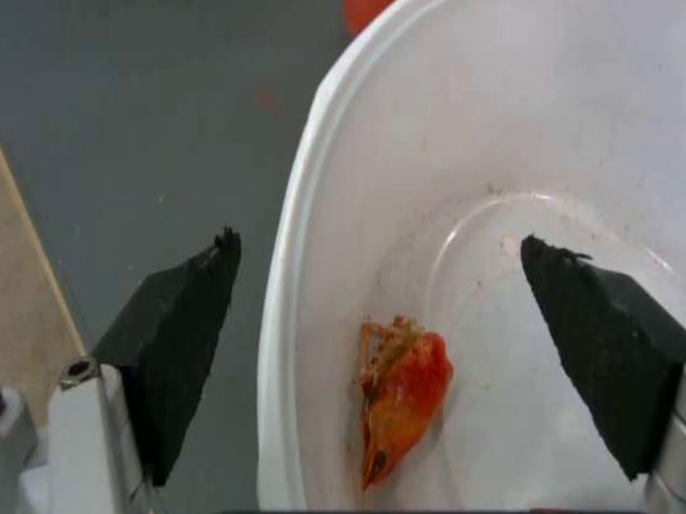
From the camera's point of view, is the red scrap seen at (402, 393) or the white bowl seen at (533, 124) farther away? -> the white bowl
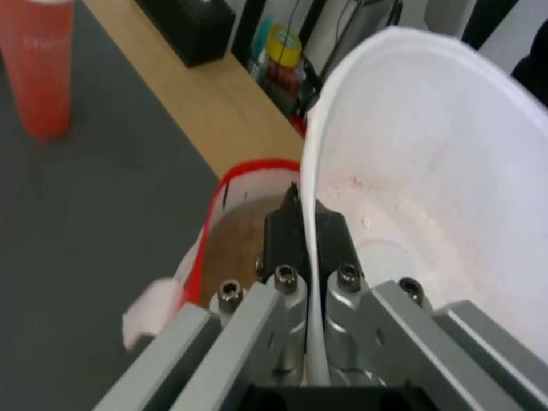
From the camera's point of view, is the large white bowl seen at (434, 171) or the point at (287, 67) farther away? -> the point at (287, 67)
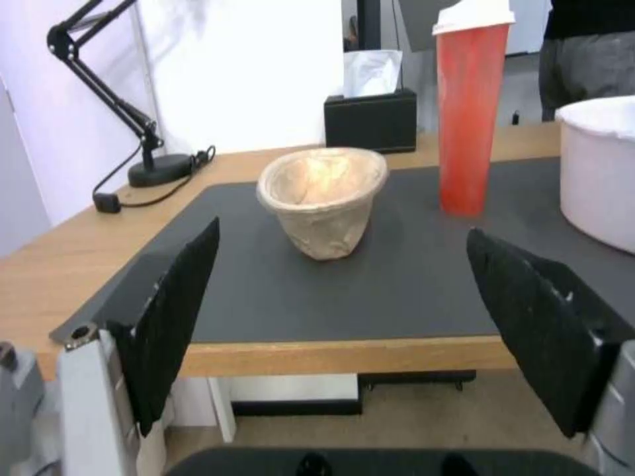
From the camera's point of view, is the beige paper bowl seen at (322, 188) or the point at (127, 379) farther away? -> the beige paper bowl seen at (322, 188)
